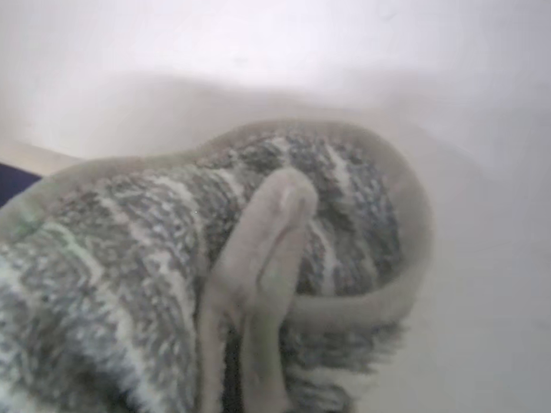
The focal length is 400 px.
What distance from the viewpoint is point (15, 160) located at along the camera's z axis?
125mm

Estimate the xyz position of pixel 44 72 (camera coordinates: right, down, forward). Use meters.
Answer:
(-0.082, -0.045, 0.125)

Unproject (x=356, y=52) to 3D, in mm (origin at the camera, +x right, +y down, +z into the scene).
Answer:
(20, -39, 112)

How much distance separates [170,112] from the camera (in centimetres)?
11.6

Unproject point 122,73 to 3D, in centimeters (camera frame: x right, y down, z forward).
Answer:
(-5.0, -4.1, 12.0)

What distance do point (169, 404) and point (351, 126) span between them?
0.246 ft

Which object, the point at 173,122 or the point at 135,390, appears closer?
the point at 135,390

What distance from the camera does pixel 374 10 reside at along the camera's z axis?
11.3cm

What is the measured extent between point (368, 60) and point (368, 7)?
14 millimetres

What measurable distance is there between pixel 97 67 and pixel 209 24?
0.133ft

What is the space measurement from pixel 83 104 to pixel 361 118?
8.6 cm

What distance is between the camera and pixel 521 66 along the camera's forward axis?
11.0 centimetres

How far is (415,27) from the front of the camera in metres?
0.112

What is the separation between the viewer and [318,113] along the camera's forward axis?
111 millimetres

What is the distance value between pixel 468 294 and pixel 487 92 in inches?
1.78

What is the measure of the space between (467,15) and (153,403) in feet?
0.365

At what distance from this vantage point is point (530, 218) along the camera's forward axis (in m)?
0.109

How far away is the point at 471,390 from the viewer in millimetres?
110

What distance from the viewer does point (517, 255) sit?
0.357 ft

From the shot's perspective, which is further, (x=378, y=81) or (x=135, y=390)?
(x=378, y=81)
